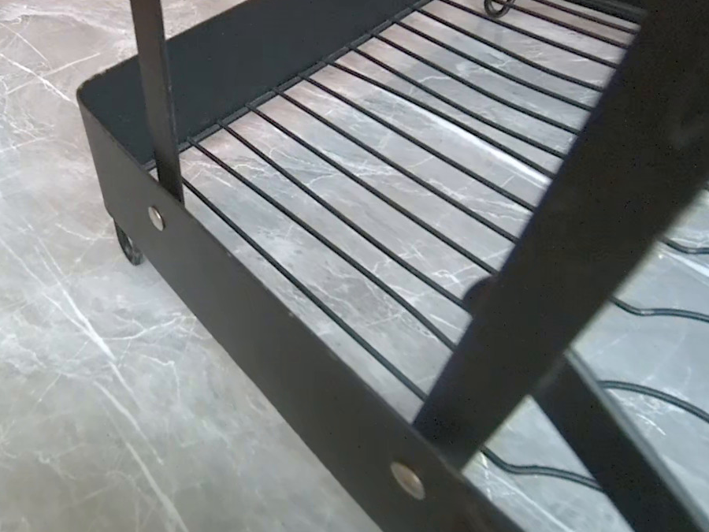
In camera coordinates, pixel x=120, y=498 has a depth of 6.3 inches.
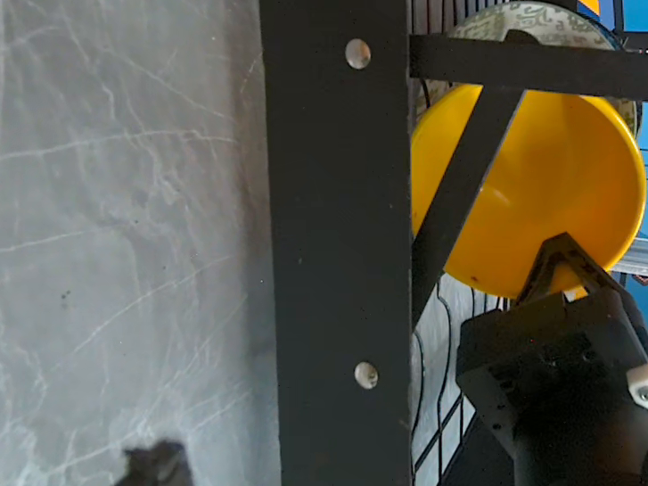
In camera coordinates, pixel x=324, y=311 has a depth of 8.1 inches.
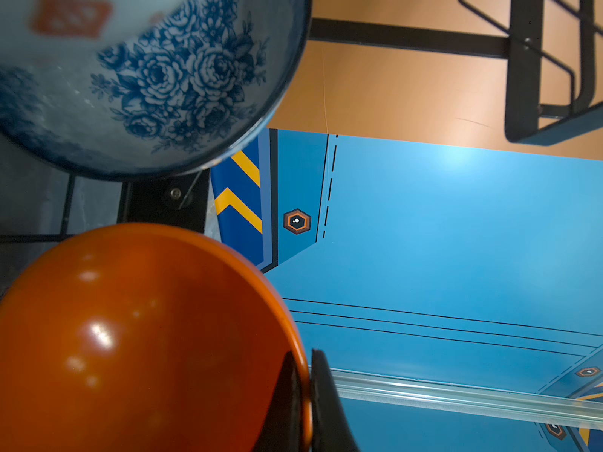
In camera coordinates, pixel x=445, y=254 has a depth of 16.3 inches.
